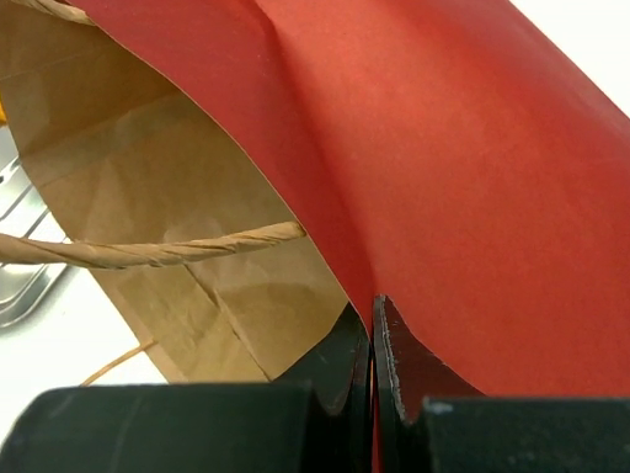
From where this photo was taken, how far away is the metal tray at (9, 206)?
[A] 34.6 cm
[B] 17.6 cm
A
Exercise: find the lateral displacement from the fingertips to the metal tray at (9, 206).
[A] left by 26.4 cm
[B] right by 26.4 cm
A
